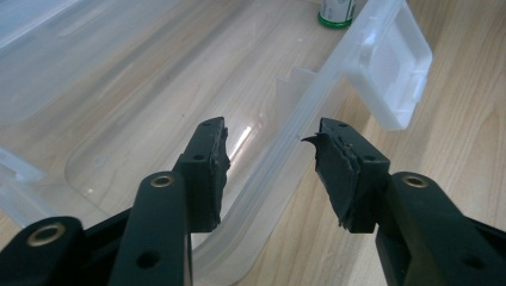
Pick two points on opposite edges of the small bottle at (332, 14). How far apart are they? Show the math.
Physical size: about 3.4 cm
Edge pixels: (319, 14), (352, 14)
Apparent size = 352 - 319 = 33 px
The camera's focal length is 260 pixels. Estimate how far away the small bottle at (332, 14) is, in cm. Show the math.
Distance from the camera = focal length * physical size / apparent size = 260 * 3.4 / 33 = 26.8 cm
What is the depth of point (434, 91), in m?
0.220
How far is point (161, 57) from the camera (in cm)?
27.5
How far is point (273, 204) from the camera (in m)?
0.178
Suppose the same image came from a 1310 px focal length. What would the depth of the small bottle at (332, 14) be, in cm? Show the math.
Distance from the camera = focal length * physical size / apparent size = 1310 * 3.4 / 33 = 135.0 cm
